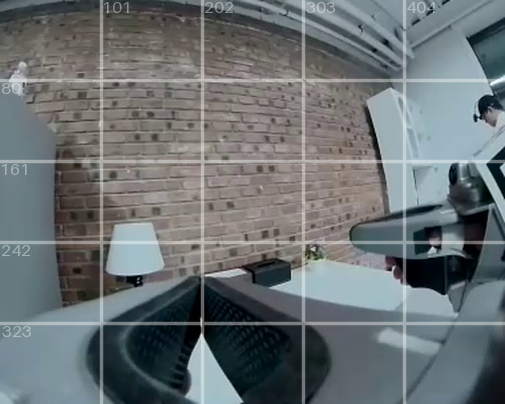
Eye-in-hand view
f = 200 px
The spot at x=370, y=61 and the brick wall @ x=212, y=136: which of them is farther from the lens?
the spot at x=370, y=61
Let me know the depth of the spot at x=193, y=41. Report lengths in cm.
96.9 cm
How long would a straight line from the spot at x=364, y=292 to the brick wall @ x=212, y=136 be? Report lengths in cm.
99.5 cm
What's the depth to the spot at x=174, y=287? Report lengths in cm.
9.1 cm
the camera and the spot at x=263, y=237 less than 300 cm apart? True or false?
true
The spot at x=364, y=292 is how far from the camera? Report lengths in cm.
79.4 cm
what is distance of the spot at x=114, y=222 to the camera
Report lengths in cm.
72.9 cm
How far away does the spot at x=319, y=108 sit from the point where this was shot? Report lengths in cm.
143.5 cm
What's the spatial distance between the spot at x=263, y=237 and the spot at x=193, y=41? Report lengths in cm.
122.6 cm
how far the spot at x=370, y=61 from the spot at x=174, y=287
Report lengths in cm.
308.4 cm
